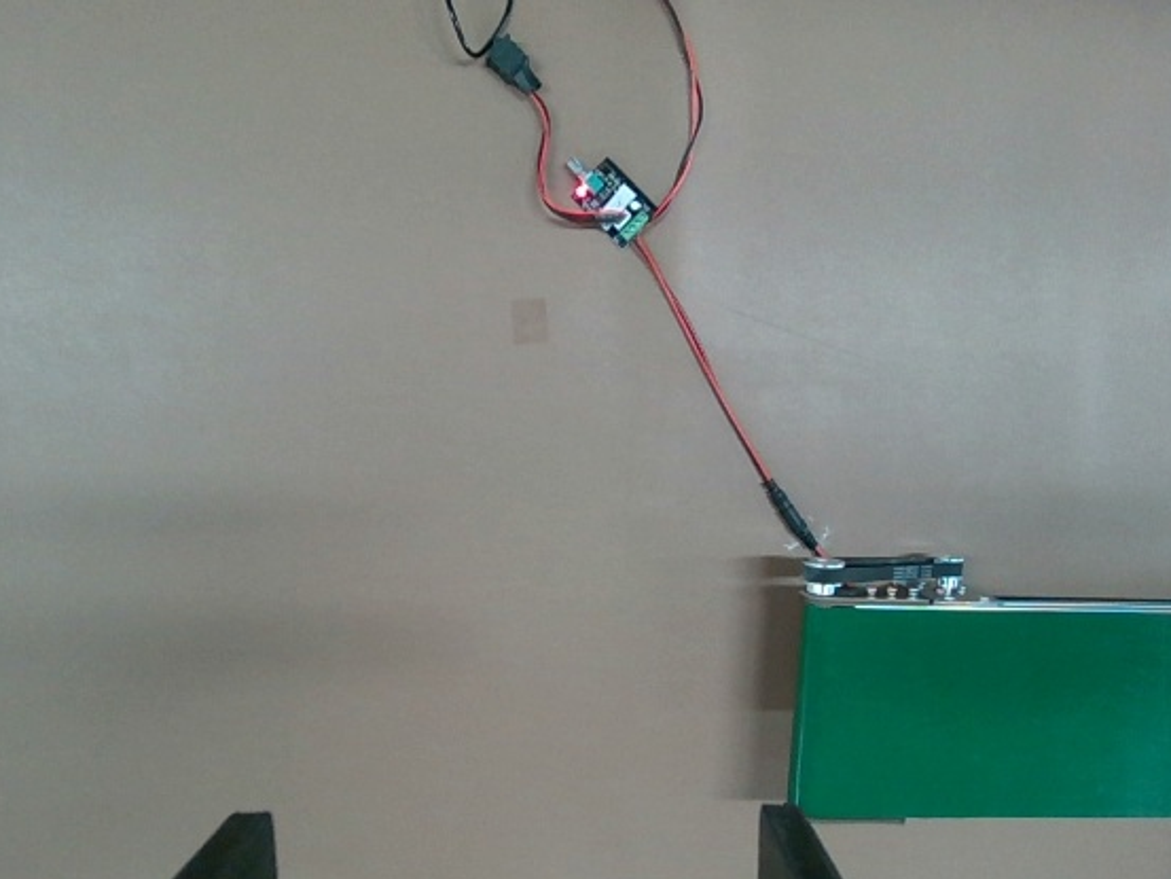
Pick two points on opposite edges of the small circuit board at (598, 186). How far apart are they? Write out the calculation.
Actual span ≈ 6.6 cm
Endpoints: (571, 159), (641, 229)
Apparent span = √((641 − 571)² + (229 − 159)²) = 99 px
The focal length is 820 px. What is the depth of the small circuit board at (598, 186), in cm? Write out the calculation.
Depth = focal length × actual span ÷ apparent span = 820 × 6.6 ÷ 99 = 54.7 cm
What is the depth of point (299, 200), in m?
0.539
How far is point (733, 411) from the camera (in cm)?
57.6
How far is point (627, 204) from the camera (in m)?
0.542
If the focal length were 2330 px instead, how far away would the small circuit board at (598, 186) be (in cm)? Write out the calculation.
Depth = focal length × actual span ÷ apparent span = 2330 × 6.6 ÷ 99 = 155.3 cm
